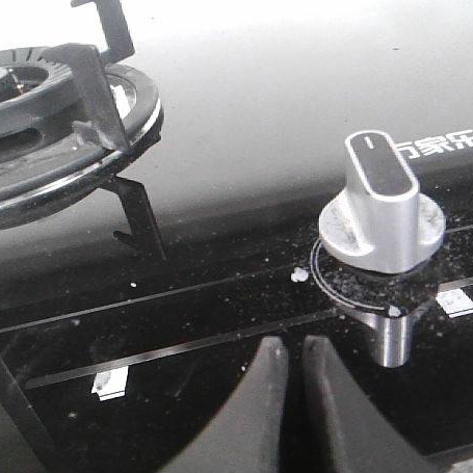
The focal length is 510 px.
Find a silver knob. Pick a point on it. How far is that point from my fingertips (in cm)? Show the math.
Where the fingertips would meet: pixel (292, 374), depth ~ 11.6 cm
Silver knob: pixel (383, 228), depth ~ 16.0 cm
Ahead = object depth - fingertip depth = 16.0 - 11.6 = 4.4 cm
Right of the fingertips ~ 2.8 cm
Down from the fingertips ~ -3.3 cm
Distance = sqrt(ahead**2 + right**2 + down**2) = sqrt(4.4**2 + 2.8**2 + (-3.3)**2) = 6.2 cm
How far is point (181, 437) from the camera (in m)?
0.143
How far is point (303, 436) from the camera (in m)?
0.100
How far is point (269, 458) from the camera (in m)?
0.068
